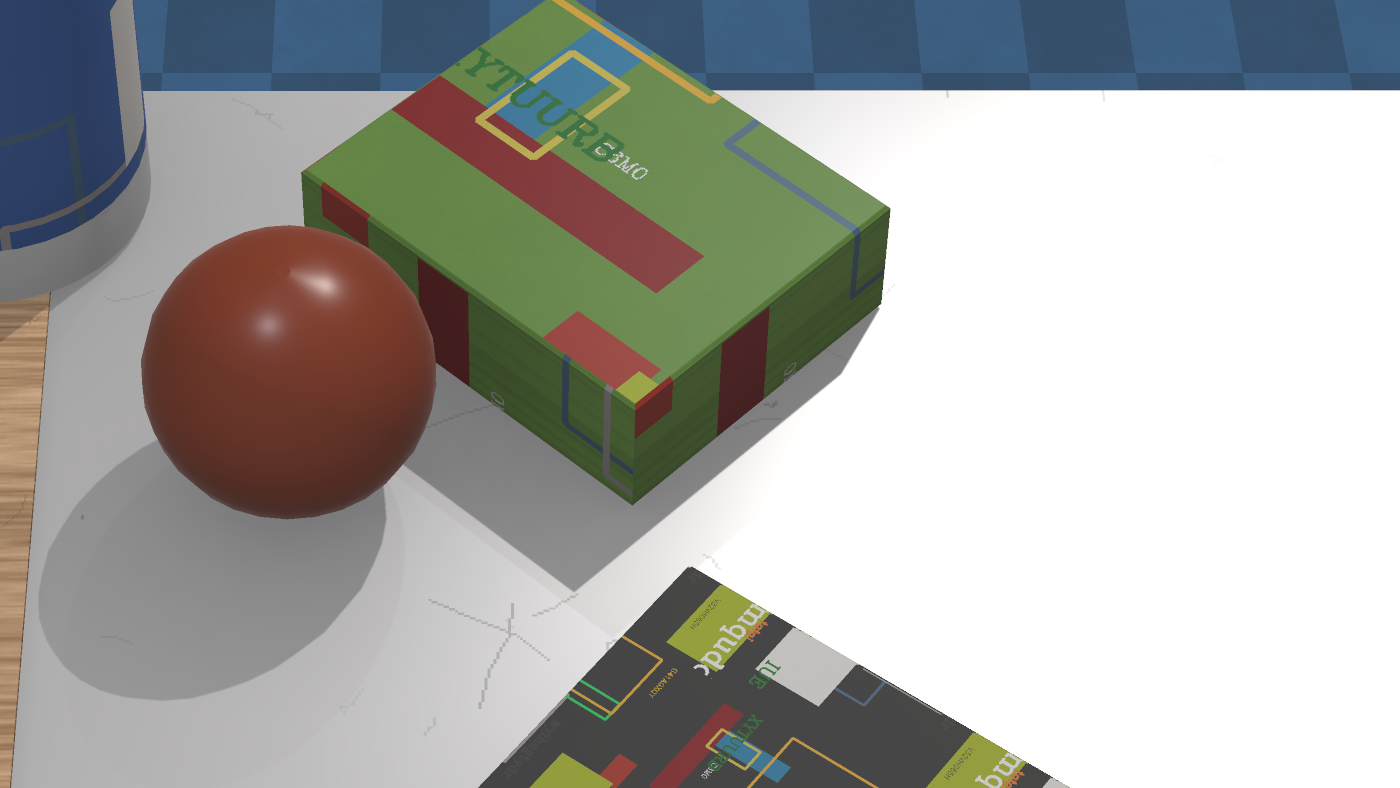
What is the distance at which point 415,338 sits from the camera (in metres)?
0.764

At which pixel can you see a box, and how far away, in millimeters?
[604,241], 798 millimeters

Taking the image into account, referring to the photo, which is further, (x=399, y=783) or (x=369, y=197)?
(x=369, y=197)

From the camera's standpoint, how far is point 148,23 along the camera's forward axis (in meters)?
1.972

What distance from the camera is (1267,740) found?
0.759m

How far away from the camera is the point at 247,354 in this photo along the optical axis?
747 millimetres

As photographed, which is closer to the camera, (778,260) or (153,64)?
(778,260)

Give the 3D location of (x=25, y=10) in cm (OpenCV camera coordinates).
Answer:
(-12.9, -7.3, 76.5)

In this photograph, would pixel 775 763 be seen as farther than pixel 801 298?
No

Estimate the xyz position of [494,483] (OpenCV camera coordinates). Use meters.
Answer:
(-0.041, 0.018, 0.795)

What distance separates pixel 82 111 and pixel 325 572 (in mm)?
104

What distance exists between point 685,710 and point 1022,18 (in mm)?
1282

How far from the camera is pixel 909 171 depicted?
2.810 ft

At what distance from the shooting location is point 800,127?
86.4 centimetres

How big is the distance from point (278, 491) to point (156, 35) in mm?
1238

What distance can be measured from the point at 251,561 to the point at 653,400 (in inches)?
3.33

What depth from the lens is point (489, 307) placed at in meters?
0.787

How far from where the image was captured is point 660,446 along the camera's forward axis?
787 mm
